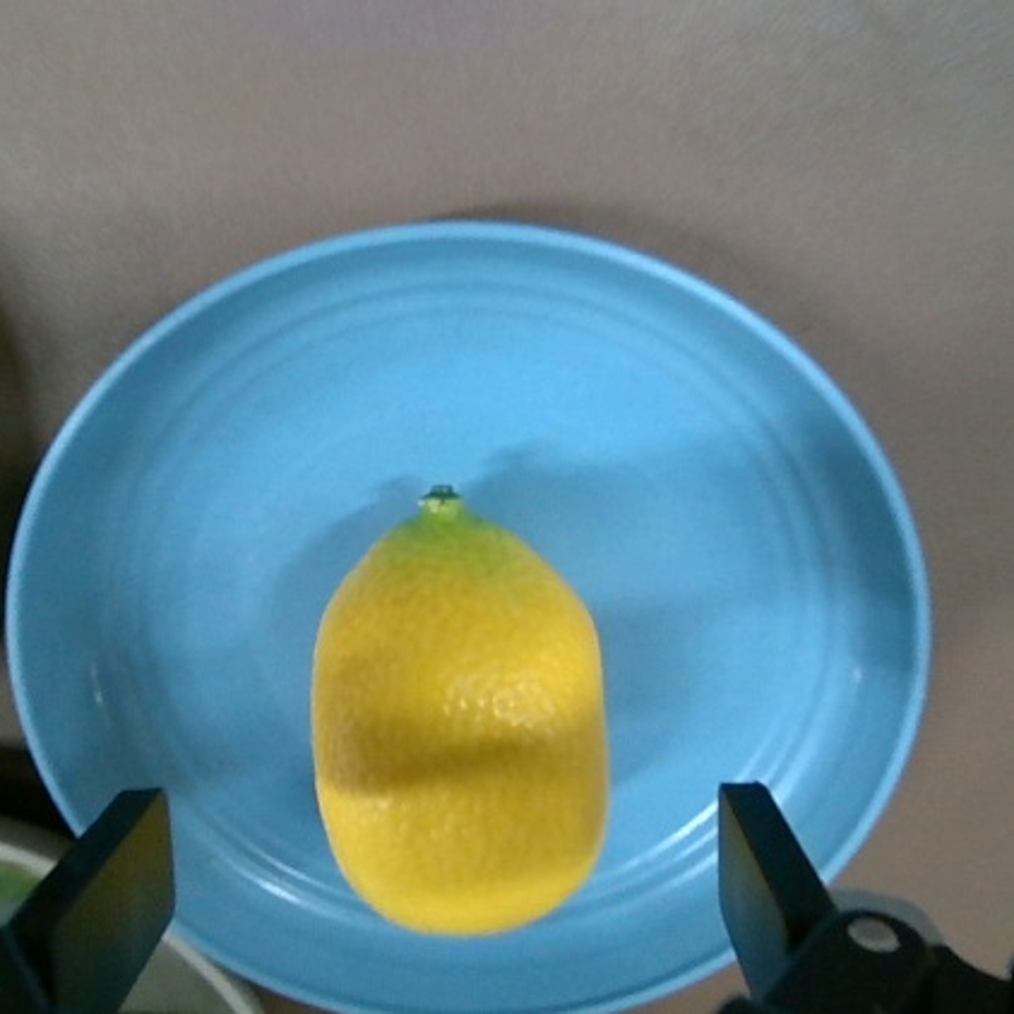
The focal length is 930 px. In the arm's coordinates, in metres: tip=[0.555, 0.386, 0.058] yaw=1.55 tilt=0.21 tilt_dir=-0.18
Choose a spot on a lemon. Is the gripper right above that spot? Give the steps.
Lemon: pixel (455, 712)
Where the gripper would land: (447, 798)
Gap right in the image ≈ 0.002 m
Gap up in the image ≈ 0.015 m
Image right, in the arm's axes = (cos(yaw), sin(yaw)) = (cos(1.55), sin(1.55)) = (0.021, 1.000)
Image up, in the arm's axes = (-sin(yaw), cos(yaw)) = (-1.000, 0.021)
Move = gap right * image right + gap up * image up = 0.002 * (0.021, 1.000) + 0.015 * (-1.000, 0.021) = (-0.015, 0.002) m
Goal = tip + move = (0.555, 0.386) + (-0.015, 0.002) = (0.540, 0.388) m
Length of the move = sqrt((-0.015)^2 + 0.002^2) = 0.015 m
Lined up (within 0.02 m)? 0.015 < 0.02, so yes
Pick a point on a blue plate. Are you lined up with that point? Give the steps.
Blue plate: pixel (212, 481)
Where the gripper would land: (447, 798)
Gap right in the image ≈ -0.055 m
Gap up in the image ≈ 0.041 m
Image right, in the arm's axes = (cos(yaw), sin(yaw)) = (cos(1.55), sin(1.55)) = (0.021, 1.000)
Image up, in the arm's axes = (-sin(yaw), cos(yaw)) = (-1.000, 0.021)
Move = gap right * image right + gap up * image up = -0.055 * (0.021, 1.000) + 0.041 * (-1.000, 0.021) = (-0.042, -0.054) m
Goal = tip + move = (0.555, 0.386) + (-0.042, -0.054) = (0.513, 0.332) m
Length of the move = sqrt((-0.042)^2 + (-0.054)^2) = 0.068 m
Lined up (within 0.02 m)? 0.068 >= 0.02, so no
